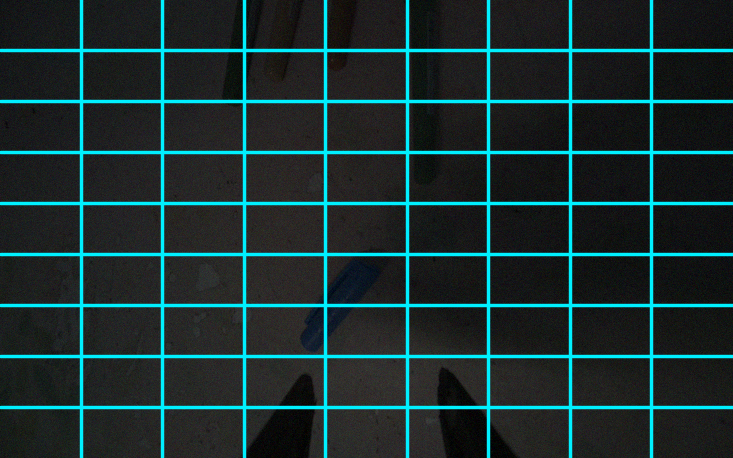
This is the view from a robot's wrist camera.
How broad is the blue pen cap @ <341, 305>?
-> 0.018 m
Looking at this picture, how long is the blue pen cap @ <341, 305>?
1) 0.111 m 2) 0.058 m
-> 2
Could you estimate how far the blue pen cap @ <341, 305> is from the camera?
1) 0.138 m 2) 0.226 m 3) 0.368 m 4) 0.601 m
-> 1
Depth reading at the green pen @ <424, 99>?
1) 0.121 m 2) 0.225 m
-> 1
